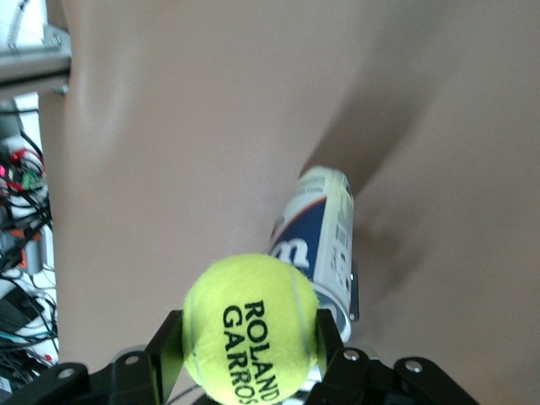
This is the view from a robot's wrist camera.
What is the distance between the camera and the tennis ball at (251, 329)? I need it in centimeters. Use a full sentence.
The distance between the lens and the tennis ball at (251, 329) is 13.0 centimeters.

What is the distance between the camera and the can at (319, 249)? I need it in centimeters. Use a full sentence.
The distance between the lens and the can at (319, 249) is 23.6 centimeters.

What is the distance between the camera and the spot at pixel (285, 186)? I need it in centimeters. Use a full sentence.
The distance between the lens and the spot at pixel (285, 186) is 41.4 centimeters.

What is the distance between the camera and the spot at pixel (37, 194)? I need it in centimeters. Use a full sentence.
The distance between the lens and the spot at pixel (37, 194) is 52.8 centimeters.

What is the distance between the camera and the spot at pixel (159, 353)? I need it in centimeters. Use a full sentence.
The distance between the lens and the spot at pixel (159, 353) is 11.9 centimeters.

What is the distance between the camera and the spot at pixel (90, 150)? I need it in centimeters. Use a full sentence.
The distance between the lens and the spot at pixel (90, 150) is 45.5 centimeters.

